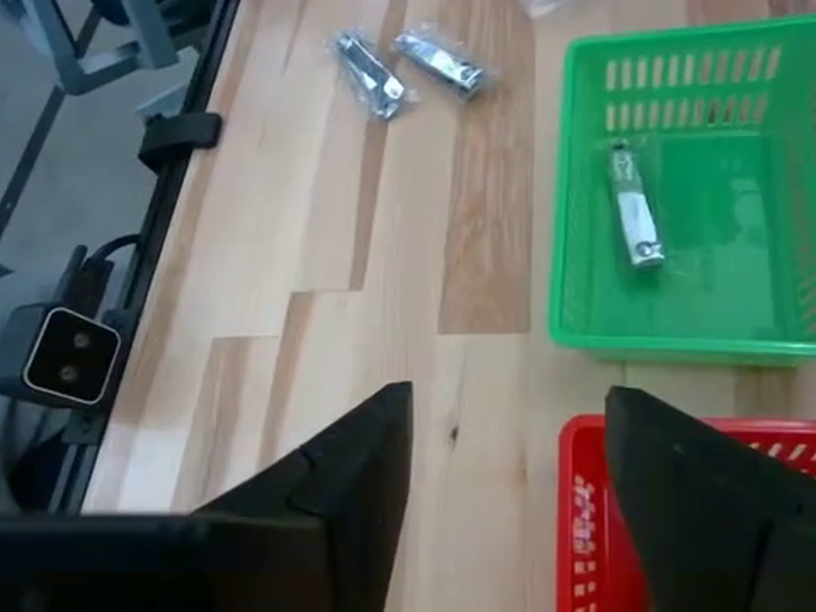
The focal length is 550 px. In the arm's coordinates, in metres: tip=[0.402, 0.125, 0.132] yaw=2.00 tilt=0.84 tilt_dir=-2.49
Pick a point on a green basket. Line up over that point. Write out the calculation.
Green basket: at (767, 291)
Spot straight below the gripper: (548, 472)
Gap right in the image ≈ 0.098 m
Gap up in the image ≈ 0.083 m
Image right, in the arm's axes = (cos(yaw), sin(yaw)) = (cos(2.00), sin(2.00)) = (-0.416, 0.909)
Image up, in the arm's axes = (-sin(yaw), cos(yaw)) = (-0.909, -0.416)
Move = gap right × image right + gap up × image up = 0.098 × (-0.416, 0.909) + 0.083 × (-0.909, -0.416) = (-0.116, 0.055) m
Goal = tip + move = (0.402, 0.125) + (-0.116, 0.055) = (0.286, 0.180) m
Distance to move = √((-0.116)² + 0.055²) = 0.128 m
Lined up before moving (within 0.02 m)? 0.128 ≥ 0.02, so no
